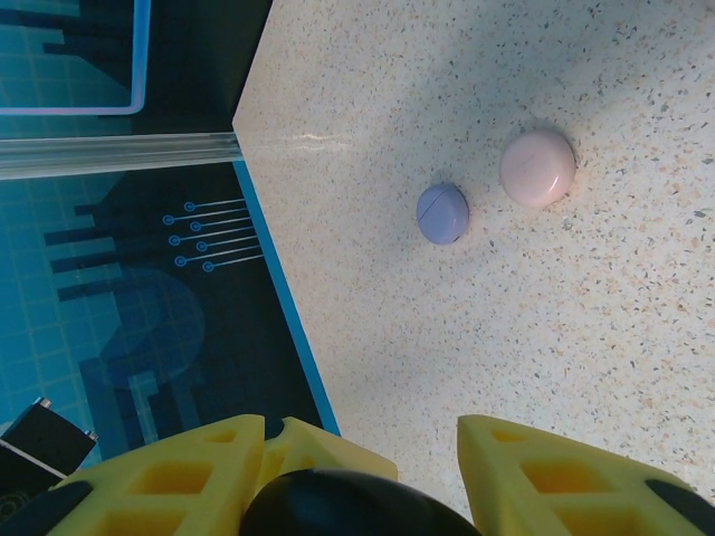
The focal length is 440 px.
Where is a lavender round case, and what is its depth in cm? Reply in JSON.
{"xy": [444, 213], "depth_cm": 34.6}
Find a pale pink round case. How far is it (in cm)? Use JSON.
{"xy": [536, 168], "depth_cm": 27.2}
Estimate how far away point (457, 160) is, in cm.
34.9
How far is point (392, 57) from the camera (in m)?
0.39
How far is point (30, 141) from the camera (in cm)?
63.0
